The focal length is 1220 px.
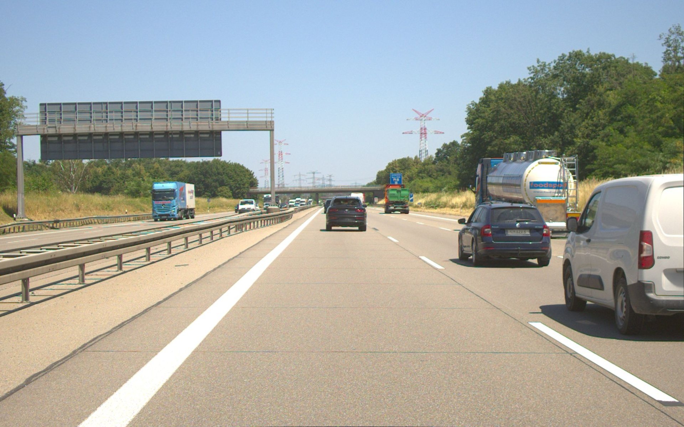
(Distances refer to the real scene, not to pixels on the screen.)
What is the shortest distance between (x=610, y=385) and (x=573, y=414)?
154 centimetres

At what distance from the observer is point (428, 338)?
13.7 meters

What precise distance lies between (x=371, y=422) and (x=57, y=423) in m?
2.13

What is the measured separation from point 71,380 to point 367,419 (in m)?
2.99

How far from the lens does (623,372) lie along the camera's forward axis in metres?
11.0

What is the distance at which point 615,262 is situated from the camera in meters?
14.4

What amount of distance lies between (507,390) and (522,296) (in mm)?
9816

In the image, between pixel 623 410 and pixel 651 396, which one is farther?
pixel 651 396

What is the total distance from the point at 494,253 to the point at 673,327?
1463 cm

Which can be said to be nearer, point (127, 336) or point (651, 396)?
point (651, 396)

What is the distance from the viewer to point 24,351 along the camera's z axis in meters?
12.2

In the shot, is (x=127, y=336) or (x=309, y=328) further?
(x=309, y=328)

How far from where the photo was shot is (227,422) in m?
8.41

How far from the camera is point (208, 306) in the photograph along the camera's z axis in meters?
17.3

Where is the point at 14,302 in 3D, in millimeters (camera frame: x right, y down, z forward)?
(-4819, 1380, 18084)

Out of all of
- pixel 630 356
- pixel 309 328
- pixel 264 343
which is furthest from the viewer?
pixel 309 328

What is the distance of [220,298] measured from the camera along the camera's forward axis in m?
19.0

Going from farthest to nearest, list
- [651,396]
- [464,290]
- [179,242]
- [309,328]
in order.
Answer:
[179,242]
[464,290]
[309,328]
[651,396]

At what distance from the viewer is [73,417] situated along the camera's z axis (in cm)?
867

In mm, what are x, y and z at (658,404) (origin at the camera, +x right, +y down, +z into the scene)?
(2414, 1466, 9234)

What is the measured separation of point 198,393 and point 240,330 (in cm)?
453

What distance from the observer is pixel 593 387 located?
10076 millimetres

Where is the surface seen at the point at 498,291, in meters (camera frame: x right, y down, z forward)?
(2.70, 1.39, 20.70)
